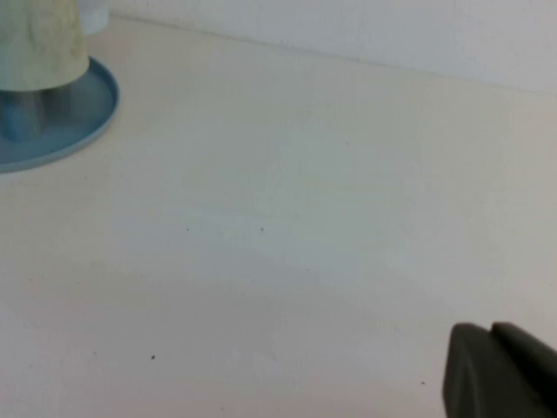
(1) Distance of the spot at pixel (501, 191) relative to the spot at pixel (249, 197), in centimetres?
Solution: About 20.1 cm apart.
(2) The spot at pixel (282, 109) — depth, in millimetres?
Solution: It's about 455 mm away.
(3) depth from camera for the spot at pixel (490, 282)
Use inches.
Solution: The spot at pixel (490, 282) sits about 13.4 in away.
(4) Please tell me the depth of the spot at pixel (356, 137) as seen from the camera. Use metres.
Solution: Looks like 0.441 m.
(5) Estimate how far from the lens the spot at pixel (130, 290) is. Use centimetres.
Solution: Roughly 29.3 cm from the viewpoint.
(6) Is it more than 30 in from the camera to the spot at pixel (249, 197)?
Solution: No.
